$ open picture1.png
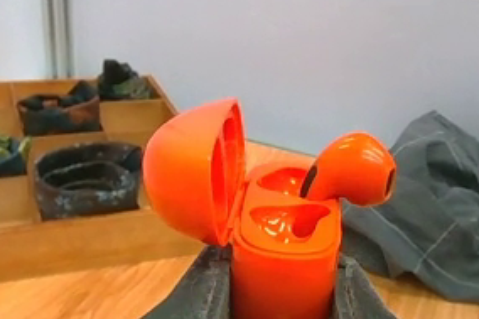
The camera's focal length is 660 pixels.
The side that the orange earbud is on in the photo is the right.
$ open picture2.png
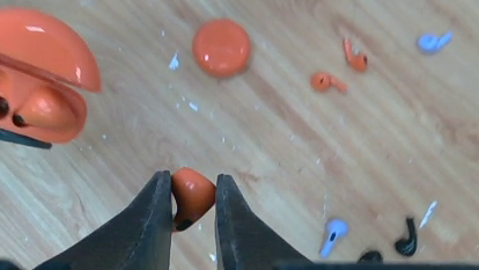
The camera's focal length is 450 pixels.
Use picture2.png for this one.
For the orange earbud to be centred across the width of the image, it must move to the left.
